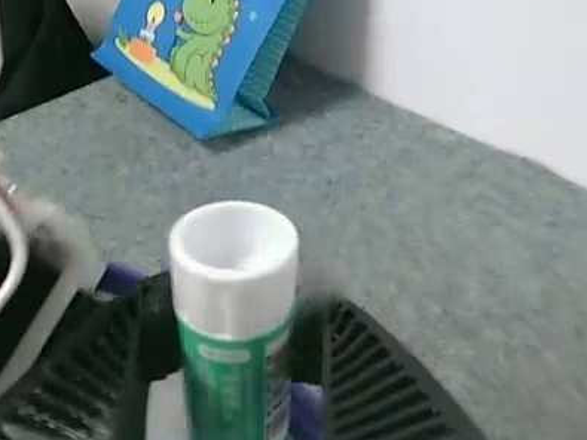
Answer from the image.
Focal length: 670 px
point-to-point distance the surface at x=485, y=305–the surface at x=453, y=416 (cm) = 33
the surface at x=443, y=5 vs the surface at x=453, y=416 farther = surface at x=443, y=5
depth order the surface at x=314, y=320 vs the surface at x=336, y=164 - farther = surface at x=336, y=164
